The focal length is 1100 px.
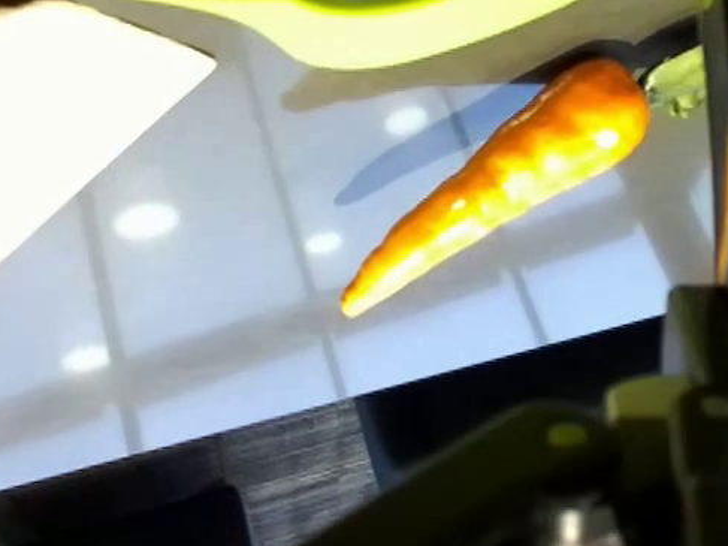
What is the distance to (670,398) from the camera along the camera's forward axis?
0.442ft

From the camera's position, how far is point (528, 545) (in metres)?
0.110

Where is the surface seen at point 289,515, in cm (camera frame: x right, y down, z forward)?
(-25.0, 85.0, 395.8)

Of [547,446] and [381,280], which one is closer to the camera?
[547,446]

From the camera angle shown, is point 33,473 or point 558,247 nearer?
point 558,247

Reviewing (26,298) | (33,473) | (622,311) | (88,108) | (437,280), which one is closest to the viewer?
(88,108)

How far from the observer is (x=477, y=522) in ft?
0.341

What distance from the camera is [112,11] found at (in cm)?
33.4

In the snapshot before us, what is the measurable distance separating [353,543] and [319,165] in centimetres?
33.5

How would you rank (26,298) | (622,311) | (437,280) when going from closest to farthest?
1. (26,298)
2. (437,280)
3. (622,311)

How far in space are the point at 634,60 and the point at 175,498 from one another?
3.032m

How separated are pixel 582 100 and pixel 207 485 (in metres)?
3.078

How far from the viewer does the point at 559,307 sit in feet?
2.040

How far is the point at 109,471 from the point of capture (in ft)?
10.272

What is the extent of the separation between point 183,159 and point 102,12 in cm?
8.3

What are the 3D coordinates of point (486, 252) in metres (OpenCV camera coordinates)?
(0.061, -0.010, 0.538)

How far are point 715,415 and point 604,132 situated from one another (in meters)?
0.286

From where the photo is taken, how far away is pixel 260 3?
0.212 m

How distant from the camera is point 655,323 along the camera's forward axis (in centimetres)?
193.9

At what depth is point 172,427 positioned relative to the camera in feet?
2.000

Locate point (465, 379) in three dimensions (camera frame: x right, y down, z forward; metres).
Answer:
(0.182, 0.188, 1.943)

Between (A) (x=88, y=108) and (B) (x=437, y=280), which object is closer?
(A) (x=88, y=108)

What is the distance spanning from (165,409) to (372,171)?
207mm
